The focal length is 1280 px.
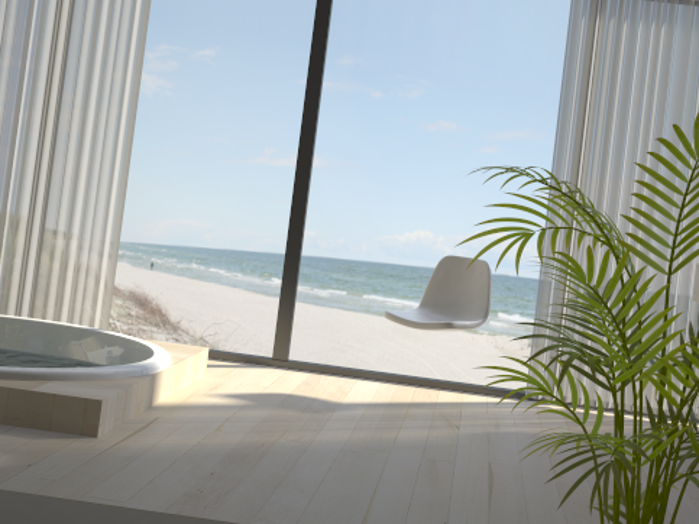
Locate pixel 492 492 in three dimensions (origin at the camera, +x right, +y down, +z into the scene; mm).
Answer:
(465, 742, 4219)

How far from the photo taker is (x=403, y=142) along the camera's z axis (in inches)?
655

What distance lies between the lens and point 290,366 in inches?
255

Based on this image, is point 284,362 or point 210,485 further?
point 284,362

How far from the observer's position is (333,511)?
3.74 m

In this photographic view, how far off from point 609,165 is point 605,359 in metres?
3.92

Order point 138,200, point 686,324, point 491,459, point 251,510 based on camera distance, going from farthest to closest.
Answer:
point 138,200, point 686,324, point 491,459, point 251,510

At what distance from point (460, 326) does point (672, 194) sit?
127 cm

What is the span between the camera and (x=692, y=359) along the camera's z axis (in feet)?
8.14

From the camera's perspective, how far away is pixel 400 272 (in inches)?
658

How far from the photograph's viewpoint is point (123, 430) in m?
4.52

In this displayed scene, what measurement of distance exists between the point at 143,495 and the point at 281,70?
13251 mm

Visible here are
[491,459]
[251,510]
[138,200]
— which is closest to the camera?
[251,510]

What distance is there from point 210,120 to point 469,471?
12.4 meters

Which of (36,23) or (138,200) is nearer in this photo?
(36,23)

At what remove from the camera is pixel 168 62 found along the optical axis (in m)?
16.2

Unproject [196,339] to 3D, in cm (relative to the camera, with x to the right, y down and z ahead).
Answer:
(-196, 97, 1662)

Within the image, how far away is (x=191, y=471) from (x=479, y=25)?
13179 millimetres

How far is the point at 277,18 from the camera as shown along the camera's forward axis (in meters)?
16.5

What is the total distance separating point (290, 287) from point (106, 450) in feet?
7.87

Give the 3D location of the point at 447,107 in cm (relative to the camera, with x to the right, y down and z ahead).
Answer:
(128, -201, 1658)

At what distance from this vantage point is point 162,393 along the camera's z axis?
520 centimetres

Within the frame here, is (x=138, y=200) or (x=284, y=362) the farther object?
(x=138, y=200)
